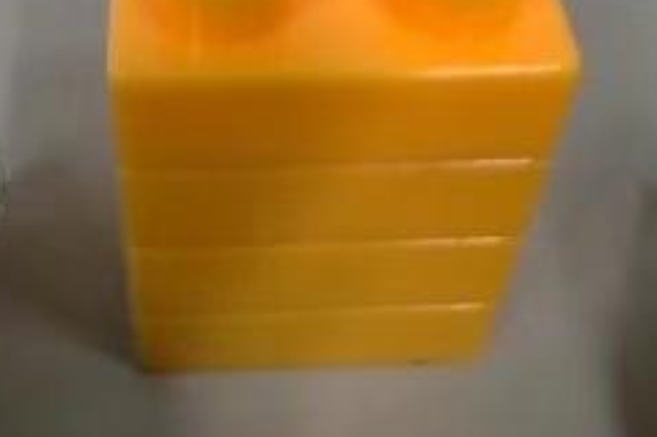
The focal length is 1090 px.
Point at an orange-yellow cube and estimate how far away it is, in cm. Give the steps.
Pixel: (331, 89)
Endpoints: (108, 74), (575, 74)
Span in the image = 575 − 108 = 467 px
True span ≈ 3.2 cm
Depth = focal length × true span ÷ span in the image = 1090 × 3.2 ÷ 467 = 7.5 cm
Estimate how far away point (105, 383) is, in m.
0.097
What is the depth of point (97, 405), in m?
0.095
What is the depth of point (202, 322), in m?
0.092
